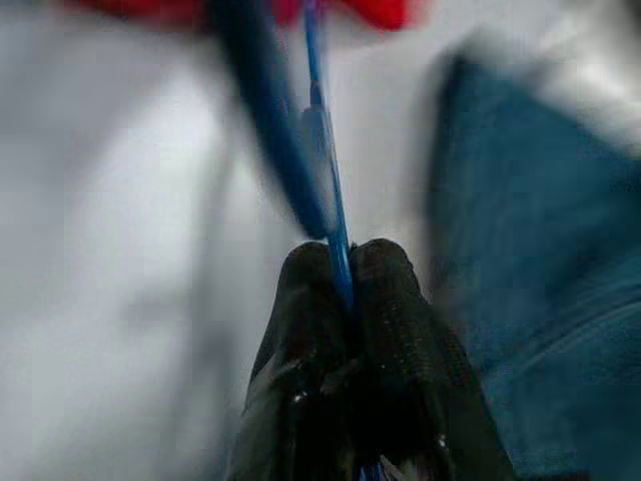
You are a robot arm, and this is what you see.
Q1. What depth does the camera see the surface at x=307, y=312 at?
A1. Around 67 mm.

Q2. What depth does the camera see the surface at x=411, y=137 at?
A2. Around 222 mm.

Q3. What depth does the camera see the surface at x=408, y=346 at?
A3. Around 61 mm.

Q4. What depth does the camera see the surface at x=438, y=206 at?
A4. Around 204 mm.

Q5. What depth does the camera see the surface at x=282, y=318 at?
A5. Around 68 mm.

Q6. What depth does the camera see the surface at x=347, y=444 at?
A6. Around 58 mm.

